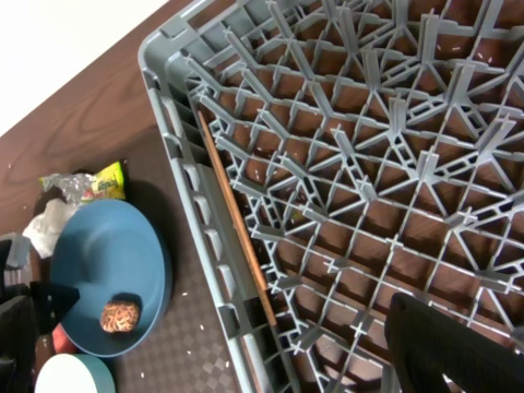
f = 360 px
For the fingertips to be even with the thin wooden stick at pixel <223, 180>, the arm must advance 0.327 m.
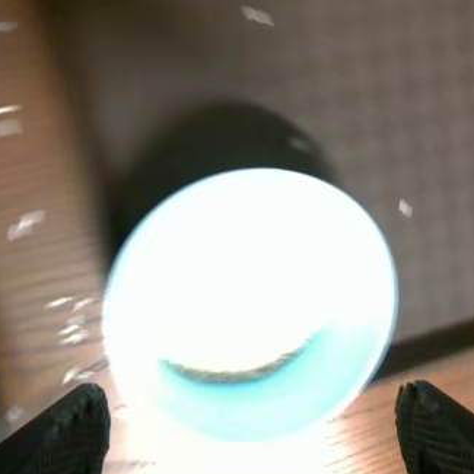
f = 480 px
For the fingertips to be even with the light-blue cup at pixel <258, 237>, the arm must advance 0.135 m.
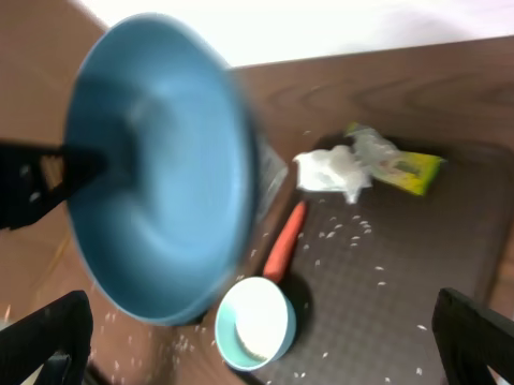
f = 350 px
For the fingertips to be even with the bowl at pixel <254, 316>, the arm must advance 0.315 m.
